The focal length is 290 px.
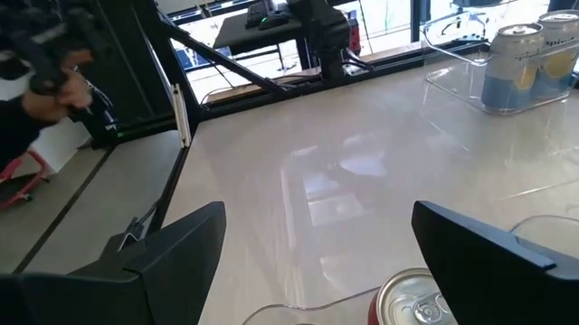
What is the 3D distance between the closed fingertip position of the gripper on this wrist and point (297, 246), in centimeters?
27.2

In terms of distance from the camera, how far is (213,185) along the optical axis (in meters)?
0.513

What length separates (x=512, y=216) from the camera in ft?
1.099

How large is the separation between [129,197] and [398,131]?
501mm

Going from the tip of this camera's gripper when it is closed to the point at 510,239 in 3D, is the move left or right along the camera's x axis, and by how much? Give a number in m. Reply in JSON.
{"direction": "right", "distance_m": 0.044}

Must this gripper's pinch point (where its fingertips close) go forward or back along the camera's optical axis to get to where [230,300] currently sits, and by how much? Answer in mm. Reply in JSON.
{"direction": "forward", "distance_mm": 220}

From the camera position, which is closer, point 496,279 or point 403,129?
point 496,279

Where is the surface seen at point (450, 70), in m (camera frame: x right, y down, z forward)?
(0.351, -0.211, 0.661)

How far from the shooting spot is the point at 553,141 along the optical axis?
41.5 centimetres

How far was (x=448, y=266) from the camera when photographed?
8.7 centimetres

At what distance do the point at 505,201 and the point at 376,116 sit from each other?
27.7 centimetres

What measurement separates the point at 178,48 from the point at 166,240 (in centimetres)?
68.1

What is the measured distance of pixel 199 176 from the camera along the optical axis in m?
0.543

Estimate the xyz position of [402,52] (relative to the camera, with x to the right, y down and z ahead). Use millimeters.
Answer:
(273, -283, 746)

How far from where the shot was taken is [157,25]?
2.010 ft

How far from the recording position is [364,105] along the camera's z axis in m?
0.626

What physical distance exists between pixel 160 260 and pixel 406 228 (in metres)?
0.336

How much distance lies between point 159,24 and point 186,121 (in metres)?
0.209

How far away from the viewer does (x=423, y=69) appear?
70.0cm

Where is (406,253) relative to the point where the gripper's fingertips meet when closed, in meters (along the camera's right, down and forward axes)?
(0.114, 0.081, 0.219)

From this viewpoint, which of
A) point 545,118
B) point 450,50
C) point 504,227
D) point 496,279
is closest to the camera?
point 496,279

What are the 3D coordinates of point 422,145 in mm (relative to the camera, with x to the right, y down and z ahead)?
(206, -29, 473)

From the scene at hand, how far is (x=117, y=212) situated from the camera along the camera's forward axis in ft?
1.681

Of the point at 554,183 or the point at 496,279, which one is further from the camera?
the point at 554,183

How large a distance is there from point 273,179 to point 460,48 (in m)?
0.564

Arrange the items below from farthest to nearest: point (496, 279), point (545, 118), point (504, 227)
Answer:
point (545, 118) > point (504, 227) > point (496, 279)

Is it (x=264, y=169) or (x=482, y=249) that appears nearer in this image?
(x=482, y=249)
